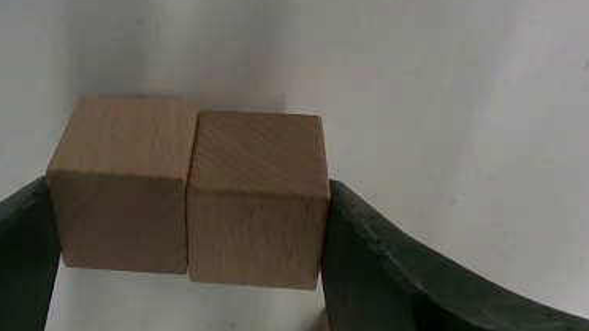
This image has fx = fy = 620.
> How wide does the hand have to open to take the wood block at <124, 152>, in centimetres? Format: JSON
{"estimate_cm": 2.9}
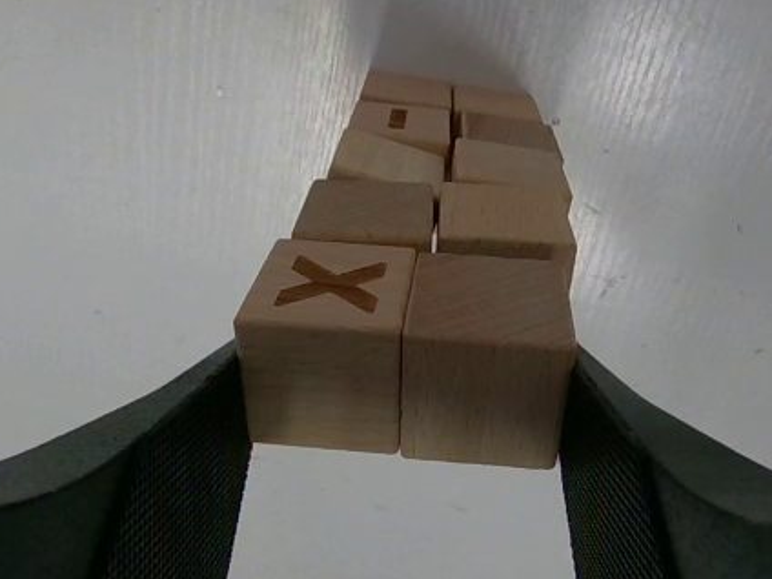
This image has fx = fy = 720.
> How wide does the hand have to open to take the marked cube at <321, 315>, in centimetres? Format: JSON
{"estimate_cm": 2.9}
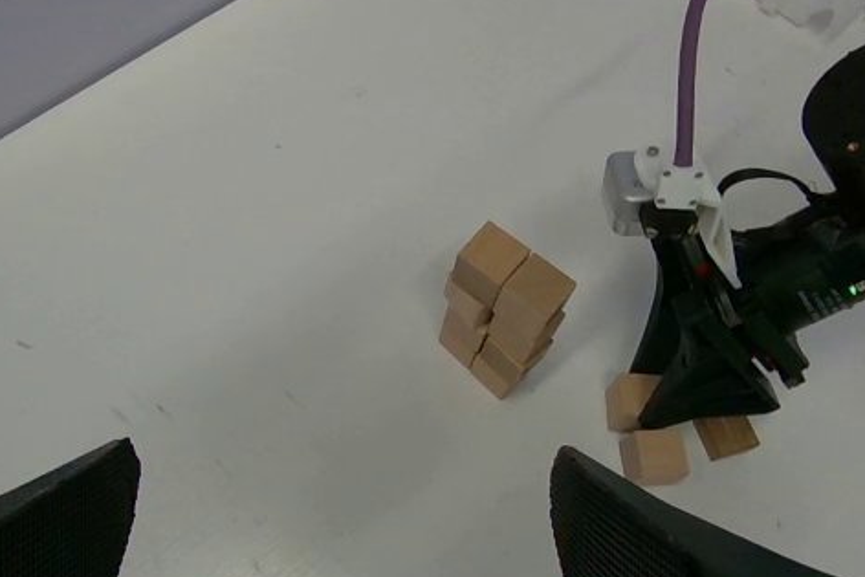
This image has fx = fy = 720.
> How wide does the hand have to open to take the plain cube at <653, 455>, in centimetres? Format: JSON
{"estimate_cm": 3.9}
